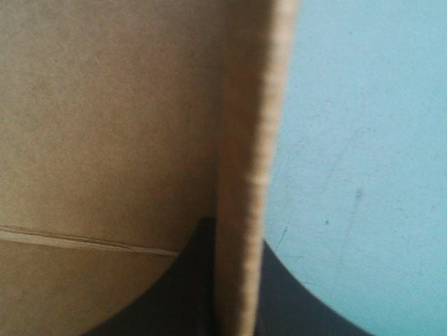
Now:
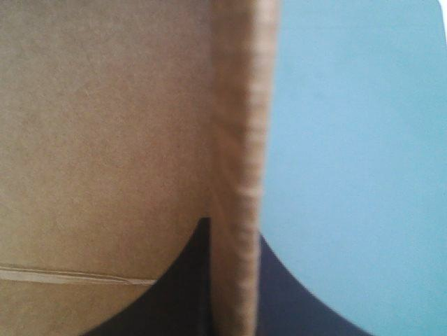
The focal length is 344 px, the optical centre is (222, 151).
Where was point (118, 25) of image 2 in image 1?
out of view
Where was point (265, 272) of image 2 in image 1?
on the gripper
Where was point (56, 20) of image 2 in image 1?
out of view
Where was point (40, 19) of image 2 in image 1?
out of view
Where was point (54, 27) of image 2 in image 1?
out of view
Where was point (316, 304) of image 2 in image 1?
on the gripper
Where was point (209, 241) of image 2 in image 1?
on the gripper
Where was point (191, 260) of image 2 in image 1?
on the gripper
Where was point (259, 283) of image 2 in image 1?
on the gripper
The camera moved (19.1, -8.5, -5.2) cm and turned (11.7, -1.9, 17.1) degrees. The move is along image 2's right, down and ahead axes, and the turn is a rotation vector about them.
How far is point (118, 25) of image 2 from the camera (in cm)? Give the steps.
Same point in image 1: out of view, so can't triangulate
Depth by eye ≈ 16.2 cm
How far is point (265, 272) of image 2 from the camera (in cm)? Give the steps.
Same point in image 1: it moves with the camera, so can't triangulate
Depth by eye ≈ 8.4 cm
